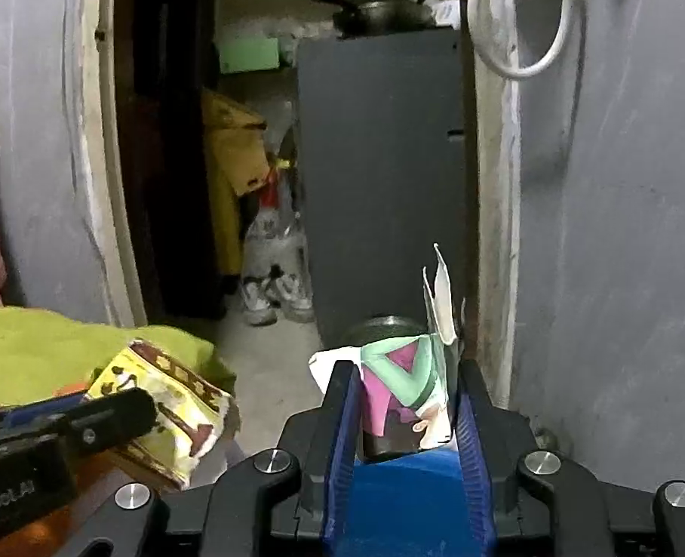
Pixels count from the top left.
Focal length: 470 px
Would the surface at (293, 16) be farther from the viewpoint than the blue tub near (403, 521)? Yes
I want to know how far the open doorway near (312, 53) is from the camera. Tell me briefly. 993 mm or so.
which is nearer, the snack wrapper near (161, 415) or the grey cabinet near (388, 173)
Tell me briefly. The snack wrapper.
